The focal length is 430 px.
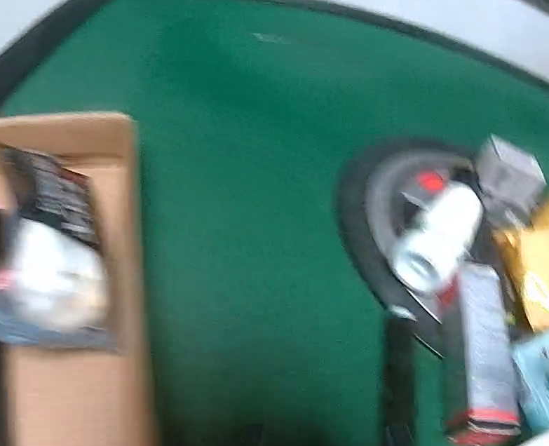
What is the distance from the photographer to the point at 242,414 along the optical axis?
0.535 ft

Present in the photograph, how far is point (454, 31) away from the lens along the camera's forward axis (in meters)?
1.11

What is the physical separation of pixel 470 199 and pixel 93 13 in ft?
1.43

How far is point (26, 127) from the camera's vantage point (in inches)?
7.95

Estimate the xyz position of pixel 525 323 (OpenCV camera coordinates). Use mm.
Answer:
(146, 52, 216)

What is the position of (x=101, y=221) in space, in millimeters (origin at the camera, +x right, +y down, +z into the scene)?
(-81, -4, 193)

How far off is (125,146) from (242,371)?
131mm

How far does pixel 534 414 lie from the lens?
0.17m

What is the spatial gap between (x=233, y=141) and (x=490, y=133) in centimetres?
25.5

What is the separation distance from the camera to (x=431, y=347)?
19.8 cm

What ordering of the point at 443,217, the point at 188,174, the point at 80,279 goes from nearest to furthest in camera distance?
the point at 80,279
the point at 443,217
the point at 188,174

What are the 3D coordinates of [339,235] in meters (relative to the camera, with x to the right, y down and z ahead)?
(0.036, 0.007, 0.241)

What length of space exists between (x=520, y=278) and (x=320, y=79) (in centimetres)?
23.9

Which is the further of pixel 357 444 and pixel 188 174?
pixel 188 174

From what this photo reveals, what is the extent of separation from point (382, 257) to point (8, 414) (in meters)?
0.20

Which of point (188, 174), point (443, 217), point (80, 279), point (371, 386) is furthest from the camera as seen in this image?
point (188, 174)

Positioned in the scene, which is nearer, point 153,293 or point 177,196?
point 153,293

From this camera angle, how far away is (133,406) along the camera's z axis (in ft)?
0.49

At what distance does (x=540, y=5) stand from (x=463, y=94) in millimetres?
949

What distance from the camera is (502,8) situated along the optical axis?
1027 mm

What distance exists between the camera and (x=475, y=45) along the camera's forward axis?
1130mm

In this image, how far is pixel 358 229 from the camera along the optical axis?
246 mm

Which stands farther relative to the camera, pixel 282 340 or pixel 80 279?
pixel 282 340
